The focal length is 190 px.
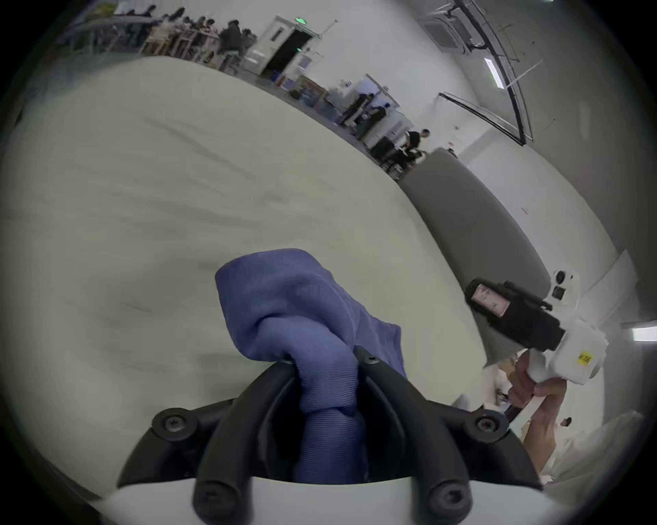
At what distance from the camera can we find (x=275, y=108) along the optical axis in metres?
0.676

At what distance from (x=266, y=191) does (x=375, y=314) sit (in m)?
0.286

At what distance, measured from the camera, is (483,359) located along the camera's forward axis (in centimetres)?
65.7

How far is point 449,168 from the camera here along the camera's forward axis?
112.4 cm

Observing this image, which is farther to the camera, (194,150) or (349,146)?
(349,146)

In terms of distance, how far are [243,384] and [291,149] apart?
0.555 meters

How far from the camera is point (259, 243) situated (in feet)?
0.803

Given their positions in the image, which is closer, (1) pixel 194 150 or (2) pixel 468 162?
(1) pixel 194 150

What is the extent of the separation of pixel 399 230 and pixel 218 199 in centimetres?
62.1

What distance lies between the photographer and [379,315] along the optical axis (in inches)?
12.84

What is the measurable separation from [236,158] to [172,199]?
171 mm

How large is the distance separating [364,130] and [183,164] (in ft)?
25.522

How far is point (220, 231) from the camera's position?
0.212 metres

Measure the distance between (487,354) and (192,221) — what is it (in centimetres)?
125.2

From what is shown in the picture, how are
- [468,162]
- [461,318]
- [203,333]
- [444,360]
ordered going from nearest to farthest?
1. [203,333]
2. [444,360]
3. [461,318]
4. [468,162]

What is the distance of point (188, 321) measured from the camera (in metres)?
0.139

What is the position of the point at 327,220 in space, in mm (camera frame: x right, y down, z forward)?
(-2, -87, 388)

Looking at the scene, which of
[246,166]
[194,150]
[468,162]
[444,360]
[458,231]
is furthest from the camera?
[468,162]

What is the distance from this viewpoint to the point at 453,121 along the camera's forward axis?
5.657 metres

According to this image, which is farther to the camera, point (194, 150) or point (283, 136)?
point (283, 136)

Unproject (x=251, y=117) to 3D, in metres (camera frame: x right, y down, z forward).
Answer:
(-0.238, -0.453, 0.461)

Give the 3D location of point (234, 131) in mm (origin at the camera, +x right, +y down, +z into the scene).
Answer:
(-221, -312, 356)

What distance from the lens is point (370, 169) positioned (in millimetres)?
1062
